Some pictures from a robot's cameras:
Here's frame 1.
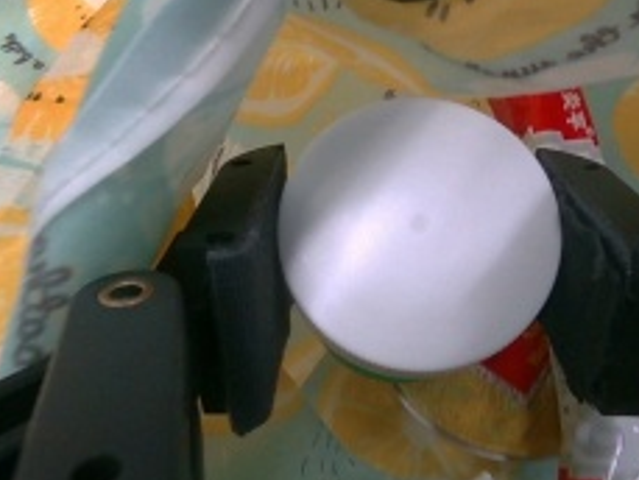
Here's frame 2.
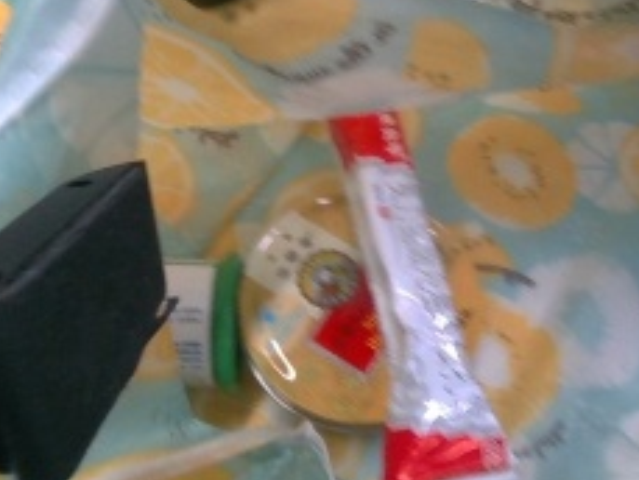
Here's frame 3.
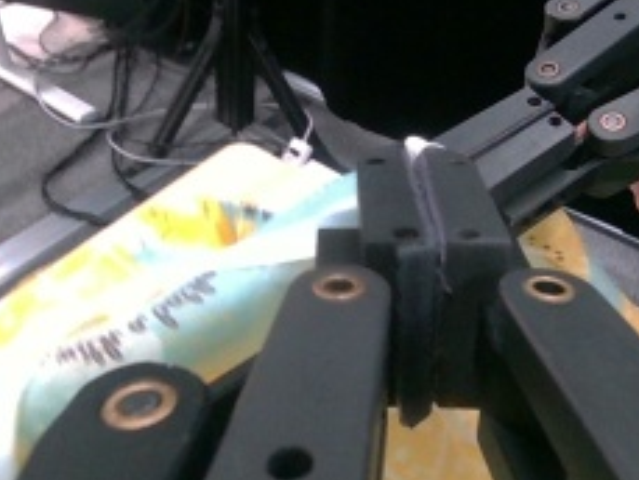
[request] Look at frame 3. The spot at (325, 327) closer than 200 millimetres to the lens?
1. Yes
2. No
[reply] 1. Yes
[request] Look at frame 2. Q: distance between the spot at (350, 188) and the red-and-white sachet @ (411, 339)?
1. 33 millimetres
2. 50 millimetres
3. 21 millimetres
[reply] 2. 50 millimetres
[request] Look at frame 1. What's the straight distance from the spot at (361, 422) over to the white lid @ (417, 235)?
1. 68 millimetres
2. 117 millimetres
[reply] 1. 68 millimetres
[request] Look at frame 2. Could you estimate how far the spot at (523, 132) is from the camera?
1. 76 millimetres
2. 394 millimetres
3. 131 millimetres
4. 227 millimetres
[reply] 4. 227 millimetres
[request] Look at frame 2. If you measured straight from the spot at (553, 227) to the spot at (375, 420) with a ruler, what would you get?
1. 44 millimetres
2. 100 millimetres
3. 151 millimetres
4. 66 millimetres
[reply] 2. 100 millimetres
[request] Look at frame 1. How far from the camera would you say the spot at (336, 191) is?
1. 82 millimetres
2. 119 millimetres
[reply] 1. 82 millimetres
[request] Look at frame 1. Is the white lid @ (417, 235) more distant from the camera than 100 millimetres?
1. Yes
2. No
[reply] 2. No
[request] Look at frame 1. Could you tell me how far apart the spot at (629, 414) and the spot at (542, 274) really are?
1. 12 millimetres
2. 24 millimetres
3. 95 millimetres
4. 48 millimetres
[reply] 2. 24 millimetres
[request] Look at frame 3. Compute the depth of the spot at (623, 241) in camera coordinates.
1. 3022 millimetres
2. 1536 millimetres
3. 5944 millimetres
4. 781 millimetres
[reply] 2. 1536 millimetres
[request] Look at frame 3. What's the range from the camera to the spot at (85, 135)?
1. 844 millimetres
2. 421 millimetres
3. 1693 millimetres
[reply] 3. 1693 millimetres
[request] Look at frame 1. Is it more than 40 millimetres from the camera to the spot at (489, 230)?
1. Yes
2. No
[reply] 1. Yes
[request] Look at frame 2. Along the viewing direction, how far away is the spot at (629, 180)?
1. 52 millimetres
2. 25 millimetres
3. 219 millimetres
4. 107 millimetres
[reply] 3. 219 millimetres
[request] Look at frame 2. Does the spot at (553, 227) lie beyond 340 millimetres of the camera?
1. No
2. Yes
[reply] 1. No
